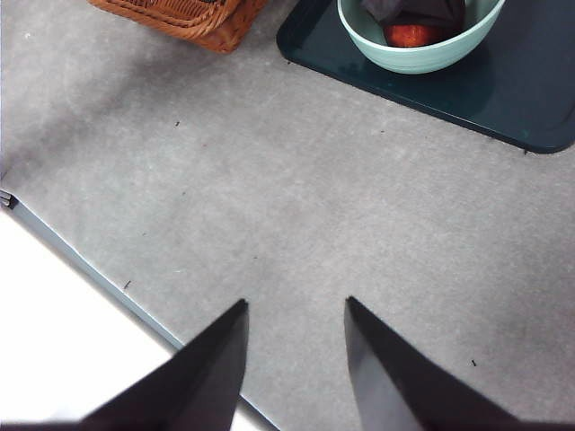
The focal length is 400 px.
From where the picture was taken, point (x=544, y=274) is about 258 mm away.
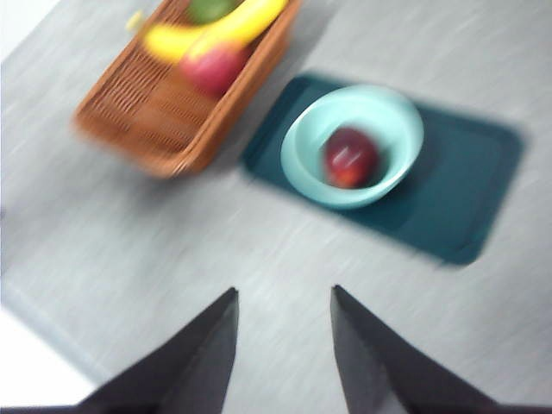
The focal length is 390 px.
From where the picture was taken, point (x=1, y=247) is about 499 mm away.
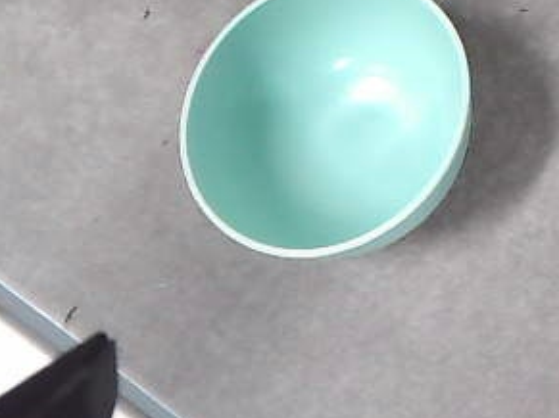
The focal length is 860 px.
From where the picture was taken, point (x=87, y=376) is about 113 mm away.
